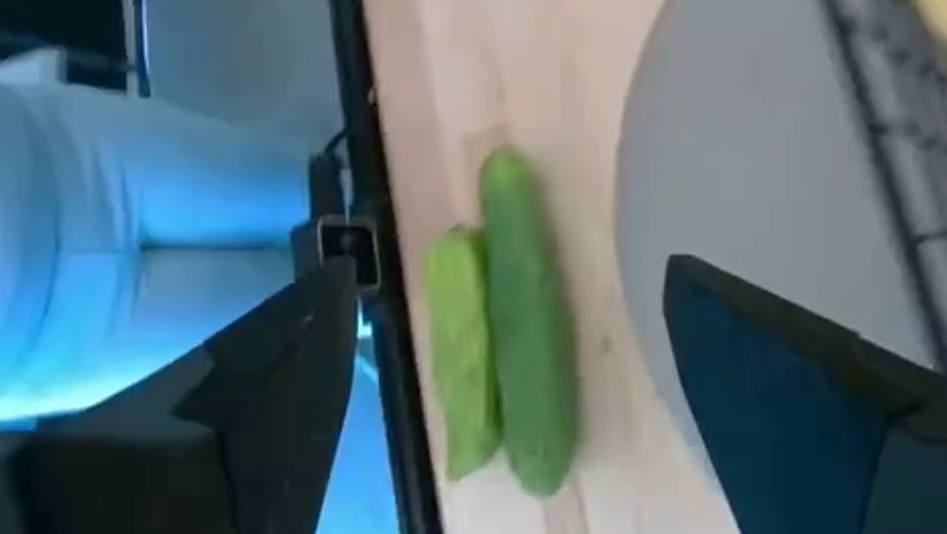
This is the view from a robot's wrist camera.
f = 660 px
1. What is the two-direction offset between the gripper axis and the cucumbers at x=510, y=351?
right: 0.6 in, down: 5.0 in
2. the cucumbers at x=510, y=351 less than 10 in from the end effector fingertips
yes
